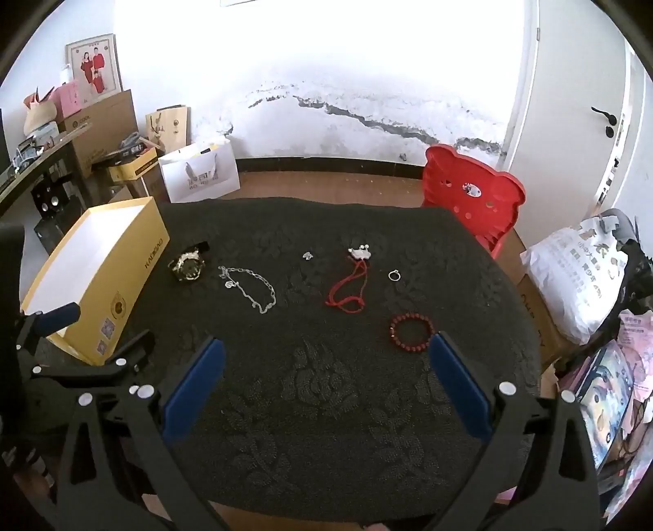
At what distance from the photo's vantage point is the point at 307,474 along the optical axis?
200 mm

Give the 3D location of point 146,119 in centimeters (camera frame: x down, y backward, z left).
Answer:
(-103.4, -117.3, 126.9)

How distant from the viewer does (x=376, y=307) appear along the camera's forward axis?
0.359 meters

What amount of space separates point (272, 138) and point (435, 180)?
3.941 ft

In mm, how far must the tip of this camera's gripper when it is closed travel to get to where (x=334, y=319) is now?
217

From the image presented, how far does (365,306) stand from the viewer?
360mm

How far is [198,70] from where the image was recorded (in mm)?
1076

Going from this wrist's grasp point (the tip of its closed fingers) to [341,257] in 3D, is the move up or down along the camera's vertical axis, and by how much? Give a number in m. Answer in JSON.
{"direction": "up", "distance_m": 0.053}

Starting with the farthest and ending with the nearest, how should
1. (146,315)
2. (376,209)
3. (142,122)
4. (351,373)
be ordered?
(142,122) > (376,209) > (146,315) > (351,373)

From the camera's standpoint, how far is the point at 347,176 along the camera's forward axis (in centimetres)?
160.2

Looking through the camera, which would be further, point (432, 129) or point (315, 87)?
point (432, 129)

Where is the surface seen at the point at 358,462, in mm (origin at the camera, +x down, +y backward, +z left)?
(211, -211, -33)

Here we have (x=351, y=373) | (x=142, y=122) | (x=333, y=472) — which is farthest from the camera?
(x=142, y=122)

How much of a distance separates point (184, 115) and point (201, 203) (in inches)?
50.04

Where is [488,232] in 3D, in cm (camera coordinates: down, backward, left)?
(-11.2, -67.9, -51.4)

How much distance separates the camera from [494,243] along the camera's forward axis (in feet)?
2.311

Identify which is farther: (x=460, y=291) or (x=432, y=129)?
(x=432, y=129)

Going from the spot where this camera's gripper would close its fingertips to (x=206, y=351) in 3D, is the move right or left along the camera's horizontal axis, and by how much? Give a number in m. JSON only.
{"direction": "left", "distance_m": 0.052}

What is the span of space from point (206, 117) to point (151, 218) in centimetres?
143.1

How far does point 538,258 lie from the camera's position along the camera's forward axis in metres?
0.608

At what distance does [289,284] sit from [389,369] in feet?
0.638

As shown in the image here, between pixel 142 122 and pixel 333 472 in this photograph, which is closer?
pixel 333 472

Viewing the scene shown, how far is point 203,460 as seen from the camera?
0.642 feet

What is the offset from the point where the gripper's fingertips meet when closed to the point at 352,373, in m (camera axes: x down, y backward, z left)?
(0.094, -0.160, -0.029)

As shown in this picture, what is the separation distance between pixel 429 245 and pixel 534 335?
0.890 ft

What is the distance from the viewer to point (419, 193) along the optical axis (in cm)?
149.9

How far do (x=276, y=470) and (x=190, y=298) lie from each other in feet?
0.925
